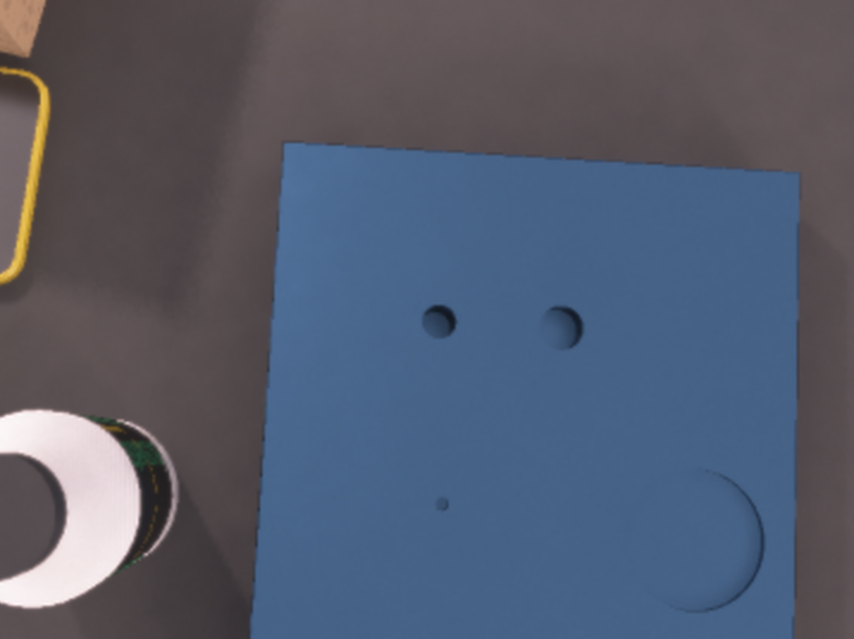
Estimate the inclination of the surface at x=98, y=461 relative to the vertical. 25°
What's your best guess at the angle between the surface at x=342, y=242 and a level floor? 0°
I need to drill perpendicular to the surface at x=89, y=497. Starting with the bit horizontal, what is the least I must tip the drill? 25°
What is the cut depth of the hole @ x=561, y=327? 0.5 in
